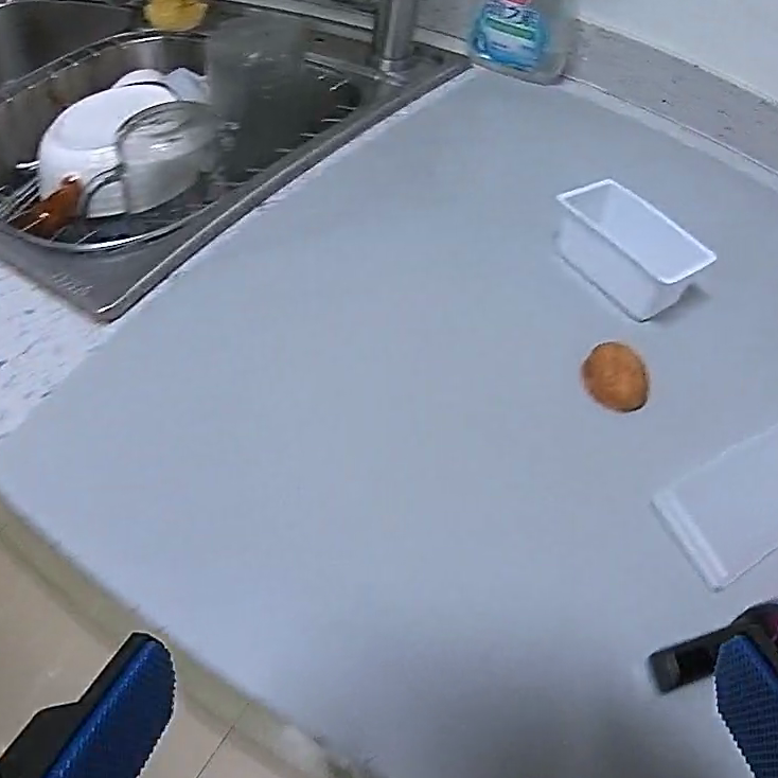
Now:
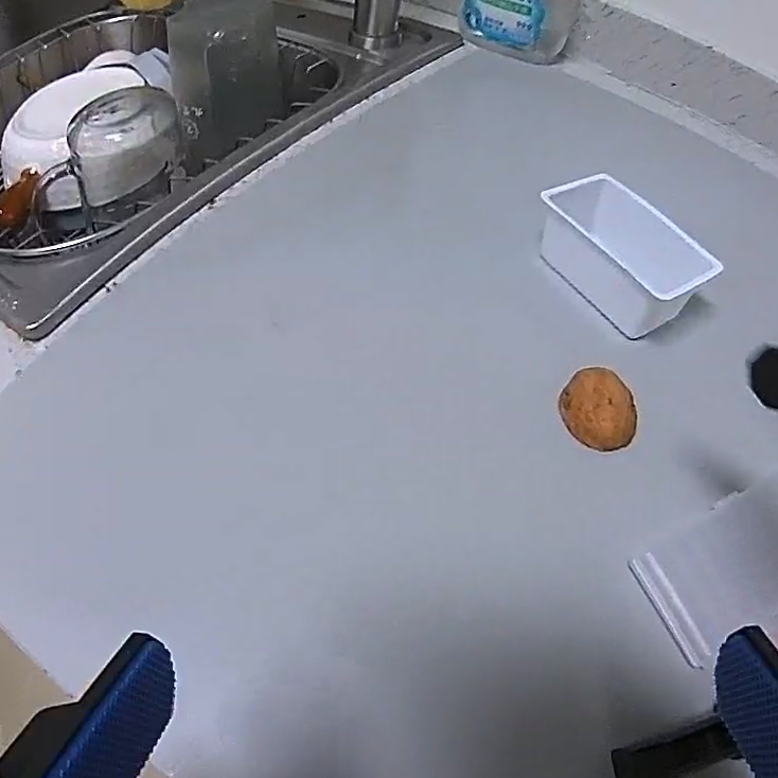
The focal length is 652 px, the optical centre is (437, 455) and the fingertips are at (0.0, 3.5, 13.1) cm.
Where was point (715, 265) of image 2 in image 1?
[710, 256]
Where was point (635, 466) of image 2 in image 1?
[650, 424]
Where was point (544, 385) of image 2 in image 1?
[566, 359]
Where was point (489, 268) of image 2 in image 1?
[511, 264]
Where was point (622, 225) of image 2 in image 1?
[628, 223]
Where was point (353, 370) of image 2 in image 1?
[400, 348]
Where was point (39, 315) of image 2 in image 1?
[110, 299]
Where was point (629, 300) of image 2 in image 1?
[638, 287]
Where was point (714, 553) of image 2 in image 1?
[725, 492]
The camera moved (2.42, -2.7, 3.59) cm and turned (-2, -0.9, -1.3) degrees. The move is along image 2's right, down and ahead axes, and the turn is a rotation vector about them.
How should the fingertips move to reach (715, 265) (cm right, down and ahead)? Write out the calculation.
Same point in image 1: (710, 256)
Lens distortion: too large to triangulate
Depth by eye: about 27.5 cm
Right of the camera: about 13.0 cm
Down from the camera: about -8.9 cm
Offset = (right, down, depth) - fingertips = (13.0, -8.9, 27.5) - (0.0, 3.5, 13.1) = (13.0, -12.4, 14.4) cm
Between the fingers? no
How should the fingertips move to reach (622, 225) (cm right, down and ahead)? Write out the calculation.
Same point in image 1: (628, 223)
Lens distortion: too large to triangulate
Depth by eye: about 30.9 cm
Right of the camera: about 9.4 cm
Down from the camera: about -11.8 cm
Offset = (right, down, depth) - fingertips = (9.4, -11.8, 30.9) - (0.0, 3.5, 13.1) = (9.4, -15.3, 17.8) cm
Between the fingers? no
